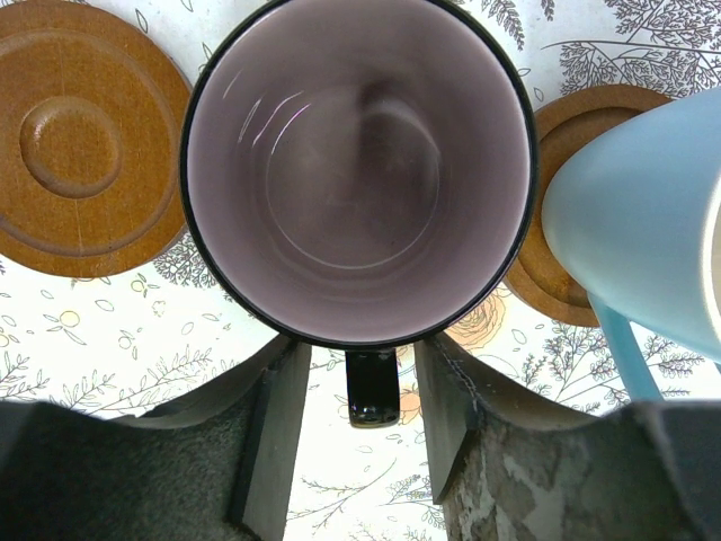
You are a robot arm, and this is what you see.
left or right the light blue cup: right
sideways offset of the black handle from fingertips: 0.3 cm right
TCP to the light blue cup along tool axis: 0.9 cm
